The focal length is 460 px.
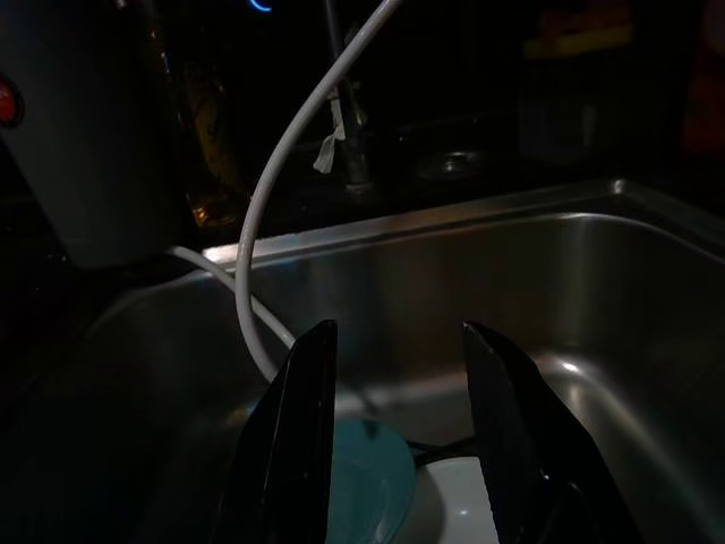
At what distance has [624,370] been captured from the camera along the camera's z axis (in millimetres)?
429

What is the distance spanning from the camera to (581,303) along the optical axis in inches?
17.69

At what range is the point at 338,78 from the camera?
0.333m

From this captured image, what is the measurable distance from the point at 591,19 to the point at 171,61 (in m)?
0.377

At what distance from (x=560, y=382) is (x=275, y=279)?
30.6 cm

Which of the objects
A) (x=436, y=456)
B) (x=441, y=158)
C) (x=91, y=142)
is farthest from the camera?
(x=441, y=158)

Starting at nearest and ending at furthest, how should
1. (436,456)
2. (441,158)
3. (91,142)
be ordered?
(91,142) → (436,456) → (441,158)

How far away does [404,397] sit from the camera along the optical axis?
48.6 cm

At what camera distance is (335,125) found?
45.0 centimetres

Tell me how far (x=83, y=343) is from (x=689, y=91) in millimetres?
563

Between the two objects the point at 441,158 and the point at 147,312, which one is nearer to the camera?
the point at 147,312

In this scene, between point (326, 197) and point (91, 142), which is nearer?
point (91, 142)

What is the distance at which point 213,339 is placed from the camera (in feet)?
1.495

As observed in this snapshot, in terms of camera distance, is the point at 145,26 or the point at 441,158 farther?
the point at 441,158

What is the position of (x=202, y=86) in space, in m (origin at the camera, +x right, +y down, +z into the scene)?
(-0.148, -0.163, 0.422)

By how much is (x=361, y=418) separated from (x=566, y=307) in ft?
0.775

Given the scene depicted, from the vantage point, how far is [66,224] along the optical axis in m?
0.398

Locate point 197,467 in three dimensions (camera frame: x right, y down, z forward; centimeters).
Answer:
(-15.8, 19.5, 43.6)

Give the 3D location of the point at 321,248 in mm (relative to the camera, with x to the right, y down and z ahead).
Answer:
(-40, -14, 441)

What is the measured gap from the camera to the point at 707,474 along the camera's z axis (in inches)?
13.52

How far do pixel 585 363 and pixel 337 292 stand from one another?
26.0 cm

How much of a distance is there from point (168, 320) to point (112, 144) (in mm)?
165

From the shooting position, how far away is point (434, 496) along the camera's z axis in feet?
1.266
